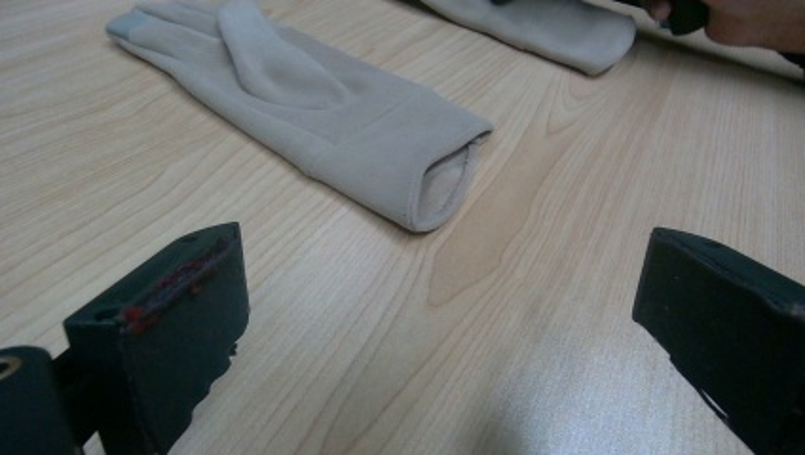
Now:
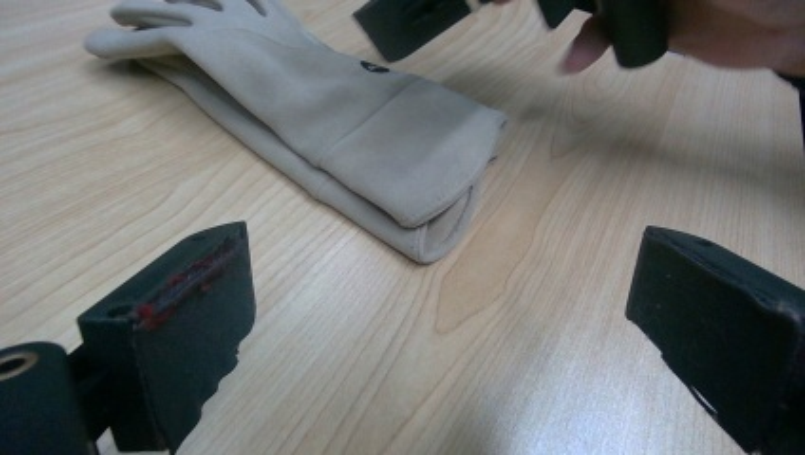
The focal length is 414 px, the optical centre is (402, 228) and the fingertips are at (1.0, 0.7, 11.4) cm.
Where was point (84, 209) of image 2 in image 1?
[73, 191]
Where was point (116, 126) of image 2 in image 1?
[107, 110]
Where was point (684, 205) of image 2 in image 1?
[684, 178]
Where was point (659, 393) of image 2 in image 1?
[659, 362]
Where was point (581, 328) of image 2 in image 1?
[579, 300]
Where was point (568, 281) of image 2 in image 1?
[565, 253]
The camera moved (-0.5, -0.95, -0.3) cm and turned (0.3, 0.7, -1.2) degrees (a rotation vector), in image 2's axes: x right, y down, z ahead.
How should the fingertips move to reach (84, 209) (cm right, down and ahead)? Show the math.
Match in image 1: (73, 191)
Lens distortion: small
Corrected for the turn = (73, 191) rotated by (-0.3, -0.7, 1.2) degrees = (66, 186)
Disparity in y = 186 - 209 = -23 px
Pixels from centre = 186 - 228 = -42 px
Depth = (focal length · move down - pixels from centre · move ahead) / disparity = (414 · (-0.95) - (-42) · (-0.3)) / (-23) = (-393.3 - 12.6) / (-23) = -405.9 / (-23) = 17.6 cm
Right of the camera ≈ -13.7 cm
Down from the camera ≈ -0.8 cm
Offset = (right, down, depth) - fingertips = (-13.7, -0.8, 17.6) - (1.0, 0.7, 11.4) = (-14.7, -1.5, 6.2) cm
Would the fingertips close on that exact spot? no
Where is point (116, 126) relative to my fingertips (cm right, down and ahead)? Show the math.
Match in image 1: (107, 110)
Lens distortion: small
Corrected for the turn = (107, 110) rotated by (-0.3, -0.7, 1.2) degrees = (102, 105)
Disparity in y = 105 - 126 = -21 px
Pixels from centre = 105 - 228 = -123 px
Depth = (focal length · move down - pixels from centre · move ahead) / disparity = (414 · (-0.95) - (-123) · (-0.3)) / (-21) = (-393.3 - 36.9) / (-21) = -430.2 / (-21) = 20.5 cm
Right of the camera = (x - centre x) · depth / focal length = (116 - 402) · 20.5 / 414 = -14.2 cm
Down from the camera = (y - centre y) · depth / focal length = (126 - 228) · 20.5 / 414 = -5.1 cm
Offset = (right, down, depth) - fingertips = (-14.2, -5.1, 20.5) - (1.0, 0.7, 11.4) = (-15.2, -5.8, 9.1) cm
Would the fingertips close on that exact spot? no
